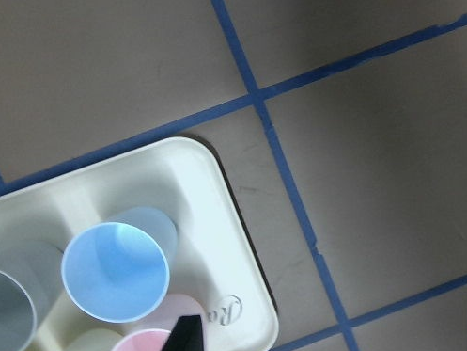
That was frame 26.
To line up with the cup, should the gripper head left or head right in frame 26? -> left
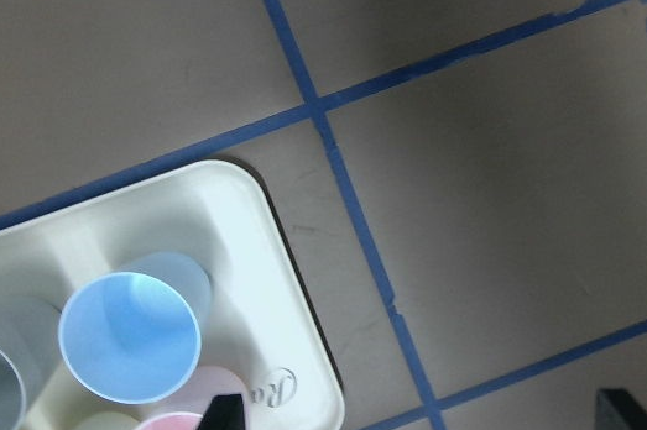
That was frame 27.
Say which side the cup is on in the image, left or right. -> left
